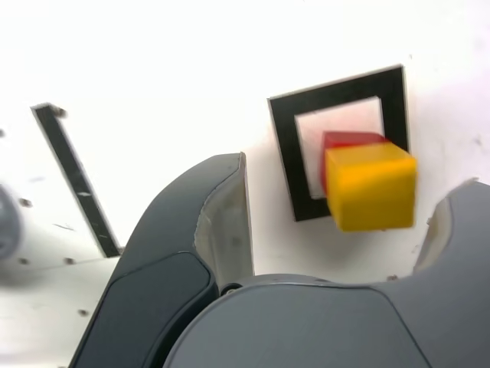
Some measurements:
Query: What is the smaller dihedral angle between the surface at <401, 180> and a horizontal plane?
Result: 4°
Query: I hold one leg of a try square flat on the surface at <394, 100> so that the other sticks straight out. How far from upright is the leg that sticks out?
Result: 0°
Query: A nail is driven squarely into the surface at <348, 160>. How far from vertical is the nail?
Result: 89°
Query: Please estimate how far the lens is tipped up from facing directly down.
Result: 21°
